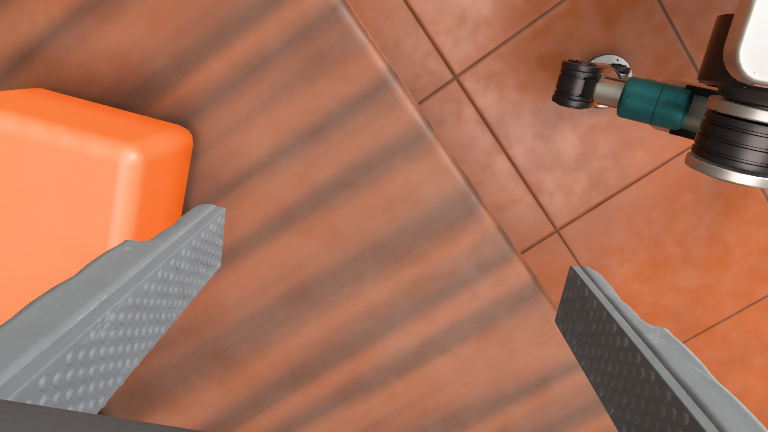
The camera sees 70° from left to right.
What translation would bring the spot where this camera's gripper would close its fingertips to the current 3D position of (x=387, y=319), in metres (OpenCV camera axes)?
(-0.001, 0.049, 0.153)

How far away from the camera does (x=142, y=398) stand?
384mm

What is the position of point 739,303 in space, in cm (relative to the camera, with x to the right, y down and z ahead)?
(76.0, 18.7, 117.6)

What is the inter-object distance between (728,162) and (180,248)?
1.933 ft

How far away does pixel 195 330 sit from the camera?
367 mm

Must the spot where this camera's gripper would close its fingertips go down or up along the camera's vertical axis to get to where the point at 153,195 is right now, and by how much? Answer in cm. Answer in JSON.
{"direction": "up", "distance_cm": 2.9}

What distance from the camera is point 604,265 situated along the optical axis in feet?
3.807

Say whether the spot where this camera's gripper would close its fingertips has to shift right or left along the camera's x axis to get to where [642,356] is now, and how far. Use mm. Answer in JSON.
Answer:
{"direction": "right", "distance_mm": 64}

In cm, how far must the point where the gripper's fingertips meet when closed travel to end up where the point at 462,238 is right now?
14.4

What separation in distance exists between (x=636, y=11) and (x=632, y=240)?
17.72 inches

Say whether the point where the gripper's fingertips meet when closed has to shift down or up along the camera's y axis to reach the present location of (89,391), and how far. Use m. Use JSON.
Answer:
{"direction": "down", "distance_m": 0.019}

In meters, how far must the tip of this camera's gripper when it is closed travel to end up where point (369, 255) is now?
0.142

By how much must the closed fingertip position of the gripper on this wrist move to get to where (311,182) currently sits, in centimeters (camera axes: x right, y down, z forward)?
(-4.8, -3.9, 12.9)

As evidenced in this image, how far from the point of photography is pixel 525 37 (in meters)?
1.037

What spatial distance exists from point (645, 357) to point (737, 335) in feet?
4.219

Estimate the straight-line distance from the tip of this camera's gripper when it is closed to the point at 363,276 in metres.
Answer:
0.148

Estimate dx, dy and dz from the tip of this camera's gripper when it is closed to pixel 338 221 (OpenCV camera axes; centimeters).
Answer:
(-3.2, -1.5, 13.5)

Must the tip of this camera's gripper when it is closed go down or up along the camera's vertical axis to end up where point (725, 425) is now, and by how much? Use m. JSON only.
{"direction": "down", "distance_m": 0.026}

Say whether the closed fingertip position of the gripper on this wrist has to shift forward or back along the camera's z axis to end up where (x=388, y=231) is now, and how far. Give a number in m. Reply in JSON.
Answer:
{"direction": "forward", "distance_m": 0.136}

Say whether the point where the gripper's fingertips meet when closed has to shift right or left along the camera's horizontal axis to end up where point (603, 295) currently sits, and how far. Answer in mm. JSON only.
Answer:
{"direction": "right", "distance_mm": 68}
